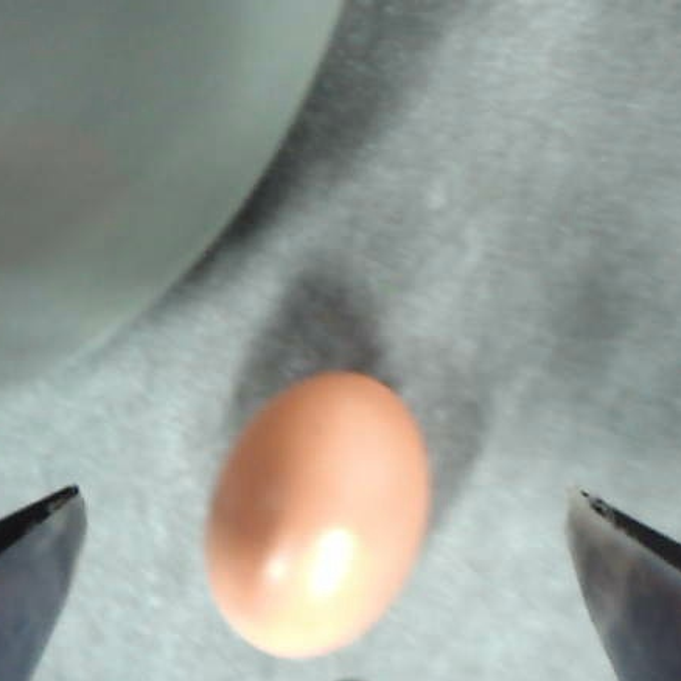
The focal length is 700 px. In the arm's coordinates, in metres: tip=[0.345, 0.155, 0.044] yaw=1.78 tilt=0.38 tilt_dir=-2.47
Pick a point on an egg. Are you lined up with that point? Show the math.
Egg: at (319, 506)
Spot straight below the gripper: (339, 506)
Offset right in the image ≈ -0.003 m
Offset up in the image ≈ 0.002 m
Image right, in the arm's axes = (cos(yaw), sin(yaw)) = (cos(1.78), sin(1.78)) = (-0.208, 0.978)
Image up, in the arm's axes = (-sin(yaw), cos(yaw)) = (-0.978, -0.208)
Move = offset right * image right + offset up * image up = -0.003 * (-0.208, 0.978) + 0.002 * (-0.978, -0.208) = (-0.001, -0.003) m
New position = tip + move = (0.345, 0.155) + (-0.001, -0.003) = (0.344, 0.152) m
Distance to move = sqrt((-0.001)^2 + (-0.003)^2) = 0.003 m
Lined up (within 0.02 m)? 0.003 < 0.02, so yes
